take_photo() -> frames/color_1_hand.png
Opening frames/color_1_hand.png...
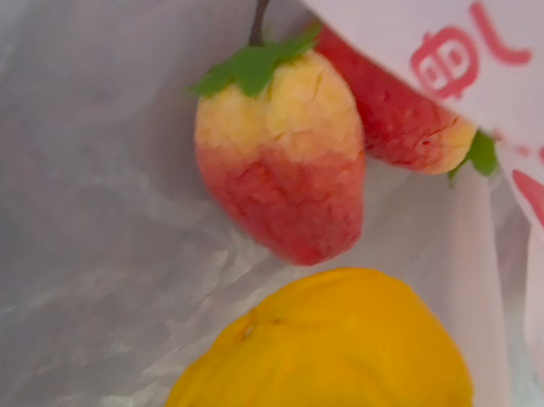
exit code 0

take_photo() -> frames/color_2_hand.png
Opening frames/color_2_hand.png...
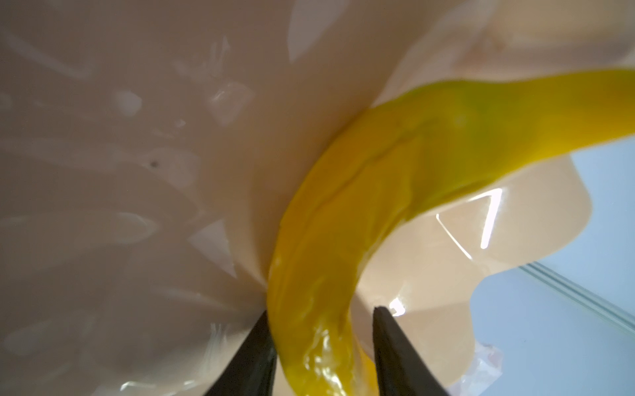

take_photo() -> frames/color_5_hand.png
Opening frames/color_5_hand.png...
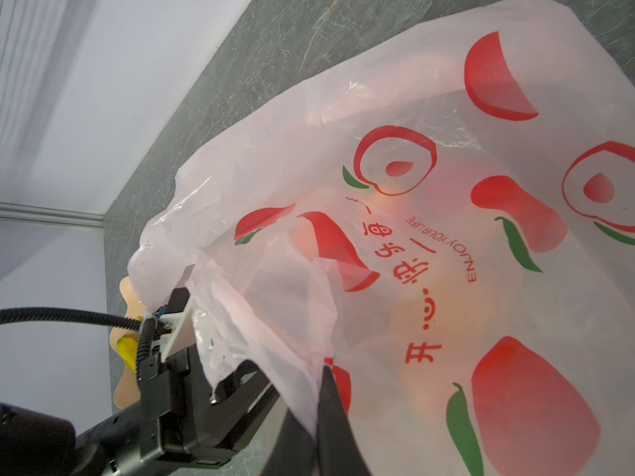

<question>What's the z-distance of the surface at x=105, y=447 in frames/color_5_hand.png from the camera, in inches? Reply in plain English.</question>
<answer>Looks like 7.4 inches.</answer>
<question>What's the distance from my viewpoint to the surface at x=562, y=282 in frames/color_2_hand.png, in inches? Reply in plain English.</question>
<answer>Approximately 24.7 inches.</answer>
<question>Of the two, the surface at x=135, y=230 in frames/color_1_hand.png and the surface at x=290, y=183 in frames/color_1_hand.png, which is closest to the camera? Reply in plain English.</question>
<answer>The surface at x=290, y=183 in frames/color_1_hand.png is closer.</answer>
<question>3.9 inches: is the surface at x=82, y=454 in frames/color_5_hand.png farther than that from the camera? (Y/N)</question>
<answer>Y</answer>
